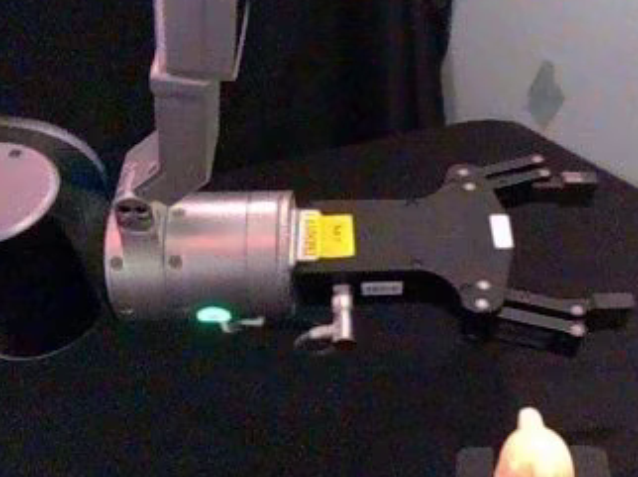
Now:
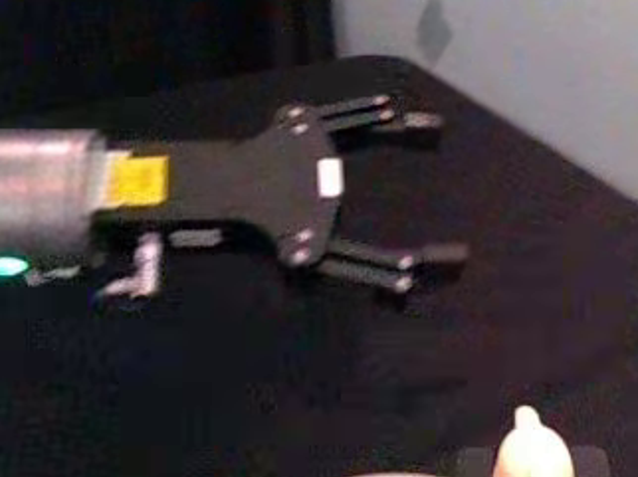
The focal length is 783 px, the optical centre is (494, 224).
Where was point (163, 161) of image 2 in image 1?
[350, 218]
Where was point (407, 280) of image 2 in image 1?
[581, 325]
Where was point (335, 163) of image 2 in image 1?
[504, 218]
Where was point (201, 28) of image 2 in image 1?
[322, 99]
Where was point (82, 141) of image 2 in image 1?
[285, 200]
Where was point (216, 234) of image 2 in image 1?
[400, 284]
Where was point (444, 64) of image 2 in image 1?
[556, 127]
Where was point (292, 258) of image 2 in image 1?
[475, 305]
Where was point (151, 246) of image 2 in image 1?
[344, 295]
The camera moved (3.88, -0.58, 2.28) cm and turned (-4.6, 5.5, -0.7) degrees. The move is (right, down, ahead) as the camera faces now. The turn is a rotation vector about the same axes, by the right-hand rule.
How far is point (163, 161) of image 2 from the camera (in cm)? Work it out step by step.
In image 1: (350, 218)
Lens distortion: small
Without the rotation = (350, 218) rotated by (4.6, -5.5, 0.7) degrees = (270, 152)
Parallax in x = 270 - 163 = 107 px
Pixels from centre = 270 - 494 = -224 px
Depth = (focal length × move right - pixels from centre × move ahead) / parallax = (783 × 3.88 - (-224) × 2.28) / 107 = (3038.04 - (-510.72)) / 107 = 3548.76 / 107 = 33.2 cm
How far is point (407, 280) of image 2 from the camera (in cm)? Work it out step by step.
In image 1: (581, 325)
Lens distortion: small
Without the rotation = (581, 325) rotated by (4.6, -5.5, 0.7) degrees = (504, 262)
Parallax in x = 504 - 407 = 97 px
Pixels from centre = 504 - 494 = 10 px
Depth = (focal length × move right - pixels from centre × move ahead) / parallax = (783 × 3.88 - 10 × 2.28) / 97 = (3038.04 - 22.8) / 97 = 3015.24 / 97 = 31.1 cm
